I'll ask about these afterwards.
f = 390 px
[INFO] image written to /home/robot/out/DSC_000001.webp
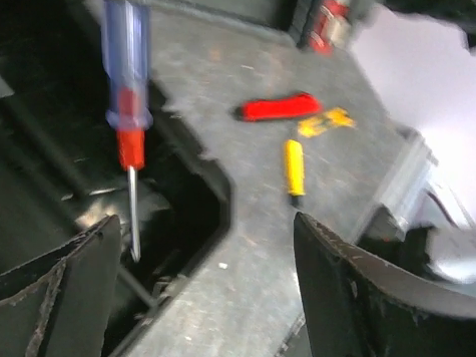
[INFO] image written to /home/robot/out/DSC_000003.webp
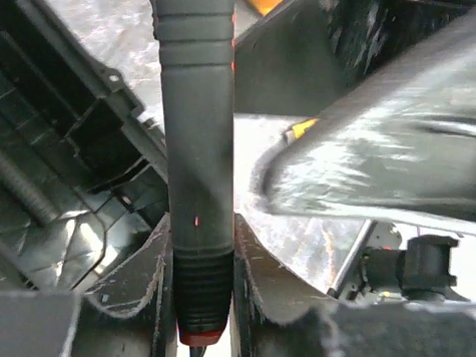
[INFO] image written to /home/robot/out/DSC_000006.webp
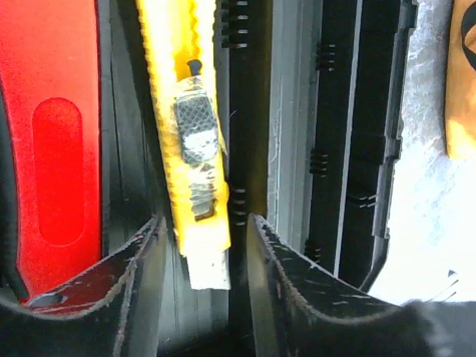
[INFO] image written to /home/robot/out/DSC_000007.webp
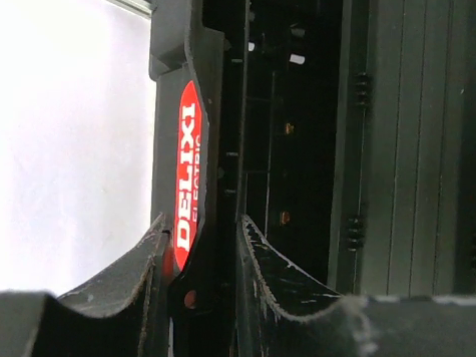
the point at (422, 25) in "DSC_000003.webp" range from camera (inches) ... 6
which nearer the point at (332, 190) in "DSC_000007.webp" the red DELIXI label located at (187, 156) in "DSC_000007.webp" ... red DELIXI label located at (187, 156) in "DSC_000007.webp"
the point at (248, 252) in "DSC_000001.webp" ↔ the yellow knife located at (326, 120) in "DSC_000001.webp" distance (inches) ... 11
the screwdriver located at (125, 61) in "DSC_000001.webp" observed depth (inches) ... 7
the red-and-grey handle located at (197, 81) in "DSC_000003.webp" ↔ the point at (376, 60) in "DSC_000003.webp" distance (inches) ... 4
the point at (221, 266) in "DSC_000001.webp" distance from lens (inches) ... 20
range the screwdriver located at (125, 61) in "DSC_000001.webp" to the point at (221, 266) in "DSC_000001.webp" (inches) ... 15
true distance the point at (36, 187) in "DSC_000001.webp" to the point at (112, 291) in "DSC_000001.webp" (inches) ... 7
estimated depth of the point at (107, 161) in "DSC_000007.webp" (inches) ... 21
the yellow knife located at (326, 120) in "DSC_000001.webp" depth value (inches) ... 26
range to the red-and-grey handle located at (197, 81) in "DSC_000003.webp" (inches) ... 3
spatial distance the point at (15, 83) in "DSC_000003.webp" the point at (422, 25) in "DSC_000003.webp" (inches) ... 14
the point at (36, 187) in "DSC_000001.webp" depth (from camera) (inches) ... 11
